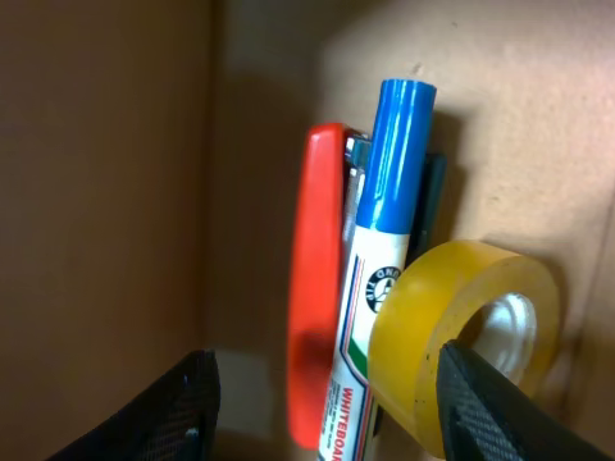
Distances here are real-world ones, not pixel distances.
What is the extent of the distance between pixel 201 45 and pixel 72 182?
0.06 meters

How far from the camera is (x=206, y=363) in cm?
9.1

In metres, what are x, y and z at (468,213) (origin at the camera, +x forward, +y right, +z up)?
(0.130, 0.051, 0.005)

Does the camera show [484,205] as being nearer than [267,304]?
Yes

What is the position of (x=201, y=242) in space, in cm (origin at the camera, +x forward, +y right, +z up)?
(15.1, -3.8, -0.4)

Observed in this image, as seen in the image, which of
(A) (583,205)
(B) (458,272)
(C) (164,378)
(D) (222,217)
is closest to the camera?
(C) (164,378)

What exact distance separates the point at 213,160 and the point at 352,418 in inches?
3.68

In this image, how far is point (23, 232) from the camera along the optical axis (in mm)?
86

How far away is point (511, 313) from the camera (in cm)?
11.9

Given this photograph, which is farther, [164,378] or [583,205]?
[583,205]

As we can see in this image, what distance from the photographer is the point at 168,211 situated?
0.13 metres

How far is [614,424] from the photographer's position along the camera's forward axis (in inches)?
4.40

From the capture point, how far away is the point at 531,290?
0.370ft

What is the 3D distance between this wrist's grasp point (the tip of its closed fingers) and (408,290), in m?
0.03

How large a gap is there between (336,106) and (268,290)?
67 mm

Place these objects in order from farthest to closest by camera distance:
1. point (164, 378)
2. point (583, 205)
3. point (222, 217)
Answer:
1. point (222, 217)
2. point (583, 205)
3. point (164, 378)

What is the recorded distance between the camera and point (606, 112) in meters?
0.12

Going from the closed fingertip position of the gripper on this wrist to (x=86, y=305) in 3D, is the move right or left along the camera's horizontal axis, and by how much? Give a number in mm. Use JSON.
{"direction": "left", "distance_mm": 58}

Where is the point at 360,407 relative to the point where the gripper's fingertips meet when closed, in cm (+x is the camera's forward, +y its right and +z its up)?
(2.2, 1.2, -1.6)

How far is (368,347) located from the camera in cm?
11.1

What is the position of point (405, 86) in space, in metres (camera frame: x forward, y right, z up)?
(0.101, 0.024, 0.035)

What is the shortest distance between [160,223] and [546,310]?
0.386 feet

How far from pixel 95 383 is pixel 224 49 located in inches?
4.21

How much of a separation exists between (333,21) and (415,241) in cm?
7.2

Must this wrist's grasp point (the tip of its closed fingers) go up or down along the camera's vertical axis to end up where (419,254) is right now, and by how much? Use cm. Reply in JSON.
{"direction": "up", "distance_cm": 2.8}

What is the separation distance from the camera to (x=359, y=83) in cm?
12.9

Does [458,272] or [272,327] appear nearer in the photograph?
[458,272]
